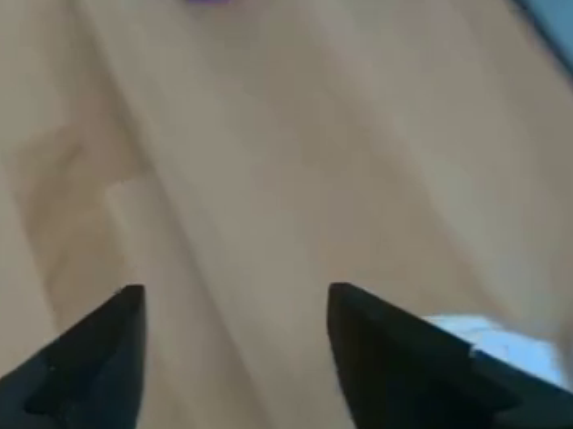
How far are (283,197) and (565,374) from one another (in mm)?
131

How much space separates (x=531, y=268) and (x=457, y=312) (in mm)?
39

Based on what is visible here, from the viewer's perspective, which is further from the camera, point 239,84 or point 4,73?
point 4,73

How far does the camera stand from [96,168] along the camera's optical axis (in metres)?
0.277

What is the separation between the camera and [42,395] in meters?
0.057

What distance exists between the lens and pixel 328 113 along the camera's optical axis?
24.6 cm

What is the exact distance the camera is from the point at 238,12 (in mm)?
261

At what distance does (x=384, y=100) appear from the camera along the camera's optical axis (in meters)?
0.251

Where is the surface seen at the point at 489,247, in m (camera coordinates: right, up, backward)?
(0.084, -0.014, -0.239)

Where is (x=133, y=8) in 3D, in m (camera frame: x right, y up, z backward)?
(-0.077, 0.104, -0.256)

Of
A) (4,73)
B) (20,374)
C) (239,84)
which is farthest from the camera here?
(4,73)

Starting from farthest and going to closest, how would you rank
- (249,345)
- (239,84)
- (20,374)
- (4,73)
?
1. (4,73)
2. (239,84)
3. (249,345)
4. (20,374)

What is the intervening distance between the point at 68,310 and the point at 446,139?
199 millimetres

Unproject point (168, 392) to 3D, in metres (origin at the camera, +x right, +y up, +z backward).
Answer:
(-0.057, -0.086, -0.245)

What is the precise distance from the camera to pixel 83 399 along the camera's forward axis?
57mm

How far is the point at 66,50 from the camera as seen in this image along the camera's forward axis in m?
0.299

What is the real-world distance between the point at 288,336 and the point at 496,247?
97 millimetres

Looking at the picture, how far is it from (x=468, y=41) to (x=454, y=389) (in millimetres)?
232

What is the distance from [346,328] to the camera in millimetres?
99

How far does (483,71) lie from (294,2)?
0.095 meters

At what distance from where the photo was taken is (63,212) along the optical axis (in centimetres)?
26.9

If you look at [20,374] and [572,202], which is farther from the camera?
[572,202]

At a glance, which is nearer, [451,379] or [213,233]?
[451,379]
